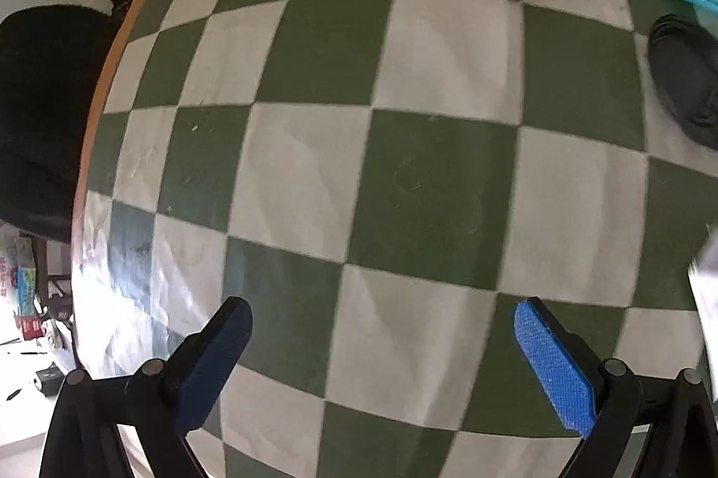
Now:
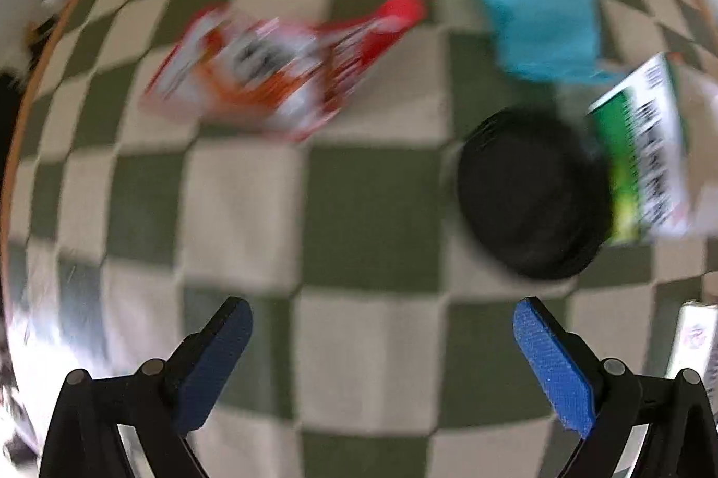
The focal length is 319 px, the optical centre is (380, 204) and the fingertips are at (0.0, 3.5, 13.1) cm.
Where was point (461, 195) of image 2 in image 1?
[651, 73]
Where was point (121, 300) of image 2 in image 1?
[275, 137]
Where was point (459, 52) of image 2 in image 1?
out of view
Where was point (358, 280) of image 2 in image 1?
[574, 126]
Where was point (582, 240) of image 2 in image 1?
out of view
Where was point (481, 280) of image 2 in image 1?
[670, 144]
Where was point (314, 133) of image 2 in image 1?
out of view
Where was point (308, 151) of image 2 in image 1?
[524, 9]
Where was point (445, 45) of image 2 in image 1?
out of view
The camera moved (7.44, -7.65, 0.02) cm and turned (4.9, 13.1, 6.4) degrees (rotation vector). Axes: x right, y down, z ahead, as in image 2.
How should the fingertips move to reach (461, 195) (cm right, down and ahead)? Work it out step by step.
In image 1: (651, 73)
Lens distortion: too large to triangulate
Depth ≈ 16.0 cm
Right of the camera = (x - centre x) × depth / focal length = (461 - 380) × 16.0 / 319 = 4.1 cm
Down from the camera = (y - centre y) × depth / focal length = (195 - 204) × 16.0 / 319 = -0.5 cm
Offset = (right, down, depth) - fingertips = (4.1, -0.5, 16.0) - (0.0, 3.5, 13.1) = (4.1, -4.0, 2.9) cm
Between the fingers? no
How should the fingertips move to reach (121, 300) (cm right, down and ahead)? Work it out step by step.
In image 1: (275, 137)
Lens distortion: too large to triangulate
Depth ≈ 15.3 cm
Right of the camera ≈ -17.3 cm
Down from the camera ≈ 6.4 cm
Offset = (right, down, depth) - fingertips = (-17.3, 6.4, 15.3) - (0.0, 3.5, 13.1) = (-17.3, 2.9, 2.2) cm
Between the fingers? no
